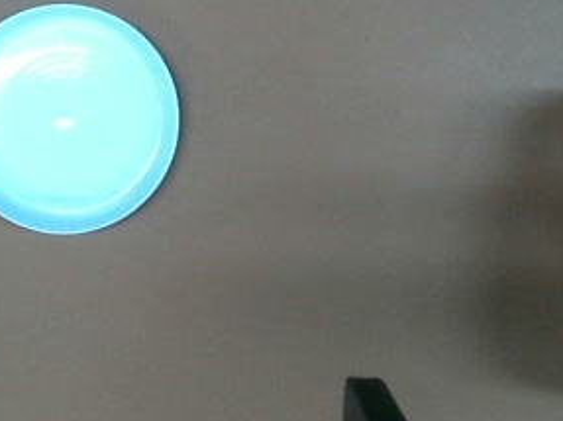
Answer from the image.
Give the depth of point column 53, row 81 relative to the camera.
A) 0.60 m
B) 0.40 m
C) 0.26 m
D) 0.18 m
Answer: A) 0.60 m
What's the camera depth reading for point column 399, row 89?
A) 0.33 m
B) 0.65 m
C) 1.26 m
D) 0.17 m
Answer: B) 0.65 m
For the log: distance between point column 399, row 89 and point column 322, row 132?
A) 0.07 m
B) 0.15 m
C) 0.31 m
D) 0.04 m
Answer: A) 0.07 m
Work out how far point column 26, row 42 is from point column 59, row 374.
A) 0.03 m
B) 0.28 m
C) 0.07 m
D) 0.14 m
Answer: B) 0.28 m
Give me the depth of point column 59, row 374.
A) 0.64 m
B) 2.98 m
C) 1.38 m
Answer: A) 0.64 m
What's the distance from my viewpoint to point column 397, row 280?
A) 0.14 m
B) 0.31 m
C) 1.47 m
D) 0.67 m
Answer: D) 0.67 m
Depth of point column 379, row 286 from the viewer?
A) 0.67 m
B) 0.42 m
Answer: A) 0.67 m
